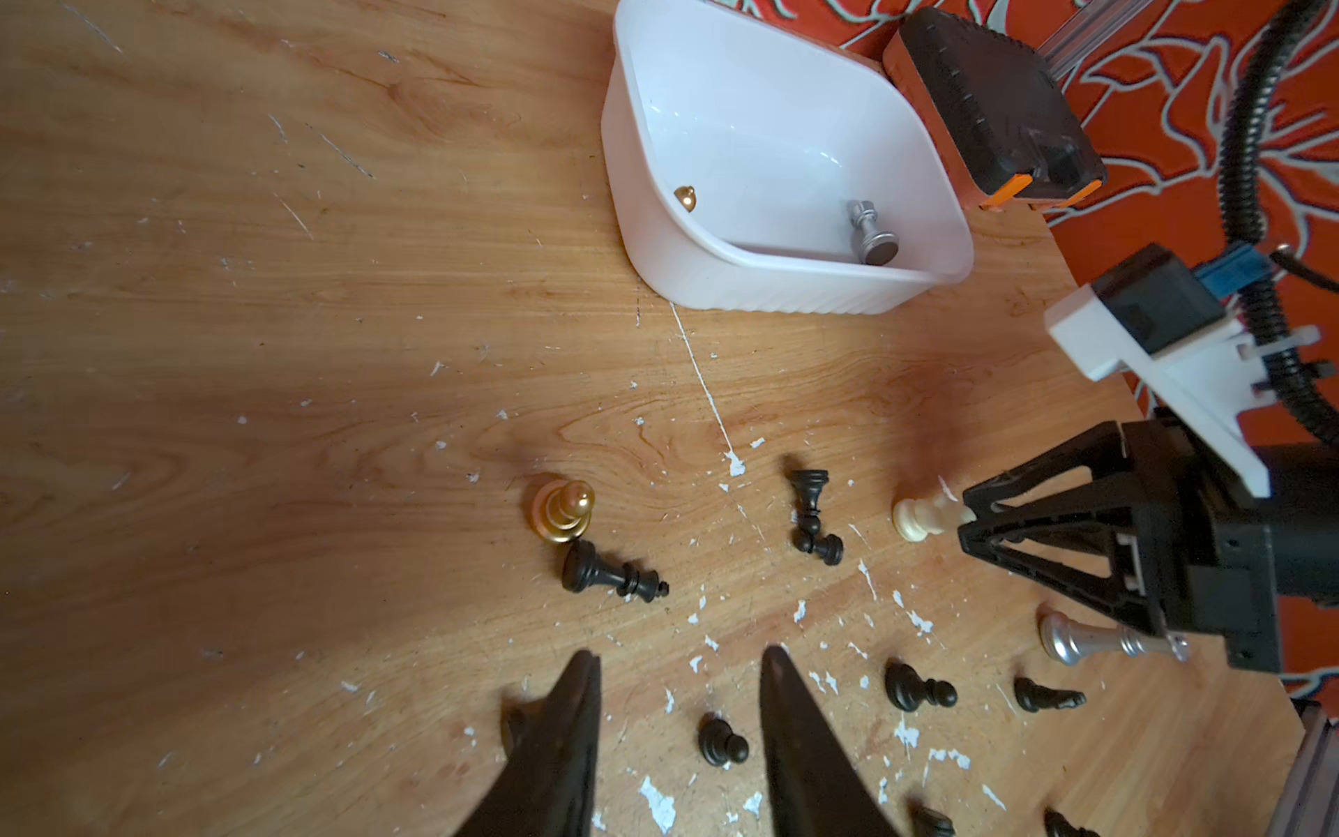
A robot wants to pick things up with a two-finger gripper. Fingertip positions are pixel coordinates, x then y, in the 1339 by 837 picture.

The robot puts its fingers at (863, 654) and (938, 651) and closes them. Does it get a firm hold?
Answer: No

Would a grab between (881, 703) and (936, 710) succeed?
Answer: Yes

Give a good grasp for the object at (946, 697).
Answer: [[881, 657], [940, 718]]

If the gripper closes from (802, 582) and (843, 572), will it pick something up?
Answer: No

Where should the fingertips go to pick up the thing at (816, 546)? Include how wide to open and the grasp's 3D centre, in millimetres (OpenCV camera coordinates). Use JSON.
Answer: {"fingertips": [[783, 522], [836, 514]], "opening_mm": 38, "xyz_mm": [73, 58, 257]}

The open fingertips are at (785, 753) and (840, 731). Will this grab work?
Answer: No

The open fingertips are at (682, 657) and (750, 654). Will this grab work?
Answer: No

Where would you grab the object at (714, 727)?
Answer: [[707, 820], [727, 674]]

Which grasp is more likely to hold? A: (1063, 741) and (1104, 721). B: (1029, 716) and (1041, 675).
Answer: B

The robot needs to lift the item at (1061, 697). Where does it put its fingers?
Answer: [[1021, 671], [1051, 720]]

